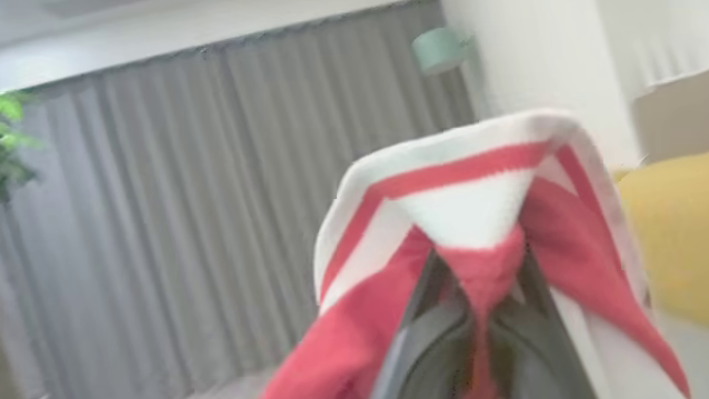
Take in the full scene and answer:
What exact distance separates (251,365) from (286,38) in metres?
2.134

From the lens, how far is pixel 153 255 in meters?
3.706

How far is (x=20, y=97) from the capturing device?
12.281 ft

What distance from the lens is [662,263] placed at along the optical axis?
122.0 centimetres

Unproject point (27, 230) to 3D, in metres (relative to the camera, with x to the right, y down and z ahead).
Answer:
(-1.918, 0.186, 3.701)

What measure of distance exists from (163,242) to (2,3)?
5.121 feet

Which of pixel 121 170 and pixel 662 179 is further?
pixel 121 170

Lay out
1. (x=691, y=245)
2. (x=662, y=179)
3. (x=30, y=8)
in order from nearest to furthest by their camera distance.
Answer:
(x=691, y=245)
(x=662, y=179)
(x=30, y=8)

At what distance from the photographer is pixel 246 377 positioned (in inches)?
140.71

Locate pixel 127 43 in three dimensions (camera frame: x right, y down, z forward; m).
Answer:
(-1.383, -0.973, 3.740)

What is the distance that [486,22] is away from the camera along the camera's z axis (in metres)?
2.971

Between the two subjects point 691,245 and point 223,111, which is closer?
point 691,245

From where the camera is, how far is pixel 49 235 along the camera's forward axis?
370.4cm

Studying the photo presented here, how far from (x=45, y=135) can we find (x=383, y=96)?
207.3 centimetres

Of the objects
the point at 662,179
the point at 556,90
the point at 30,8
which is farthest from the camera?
the point at 30,8

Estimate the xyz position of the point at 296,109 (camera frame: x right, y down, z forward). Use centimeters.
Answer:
(-36.4, -59.5, 374.9)

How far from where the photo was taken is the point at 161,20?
147.52 inches

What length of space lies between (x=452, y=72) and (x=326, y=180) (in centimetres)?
115.8

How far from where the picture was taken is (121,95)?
12.310 ft

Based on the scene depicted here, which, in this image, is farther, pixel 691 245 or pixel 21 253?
pixel 21 253

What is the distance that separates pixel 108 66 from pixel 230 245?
1.339 meters

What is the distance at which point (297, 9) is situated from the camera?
12.291 ft

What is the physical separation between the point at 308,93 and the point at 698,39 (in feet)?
8.445
